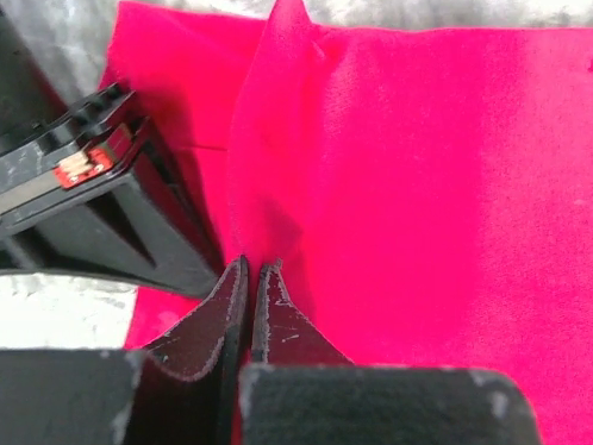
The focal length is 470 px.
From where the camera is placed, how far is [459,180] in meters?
0.20

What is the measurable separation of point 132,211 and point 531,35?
17.4 cm

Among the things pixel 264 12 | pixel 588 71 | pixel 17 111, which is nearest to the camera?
pixel 17 111

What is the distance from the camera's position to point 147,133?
0.19 meters

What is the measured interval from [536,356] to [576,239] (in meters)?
0.05

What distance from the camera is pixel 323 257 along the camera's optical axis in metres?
0.21

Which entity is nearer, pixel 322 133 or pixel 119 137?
pixel 119 137

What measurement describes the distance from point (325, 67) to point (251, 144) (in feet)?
0.17

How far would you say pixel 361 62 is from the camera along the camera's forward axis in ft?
0.64

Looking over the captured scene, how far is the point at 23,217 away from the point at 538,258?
203 mm

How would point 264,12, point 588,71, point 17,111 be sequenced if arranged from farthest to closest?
point 264,12 → point 588,71 → point 17,111

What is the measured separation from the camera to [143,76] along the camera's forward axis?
0.680ft

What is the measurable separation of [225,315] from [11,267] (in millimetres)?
130

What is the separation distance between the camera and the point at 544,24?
20.6 cm

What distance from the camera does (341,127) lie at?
7.72 inches

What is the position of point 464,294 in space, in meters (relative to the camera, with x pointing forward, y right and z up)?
(0.205, 0.073, -0.031)

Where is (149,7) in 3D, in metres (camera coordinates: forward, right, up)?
(0.204, -0.066, 0.096)

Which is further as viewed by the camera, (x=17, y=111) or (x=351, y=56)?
(x=351, y=56)

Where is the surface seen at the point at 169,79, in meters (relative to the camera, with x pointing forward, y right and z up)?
(0.205, -0.057, 0.064)

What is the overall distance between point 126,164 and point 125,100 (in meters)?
0.03

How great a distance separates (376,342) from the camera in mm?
212

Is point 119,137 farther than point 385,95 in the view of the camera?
No

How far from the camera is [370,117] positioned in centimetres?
19.6
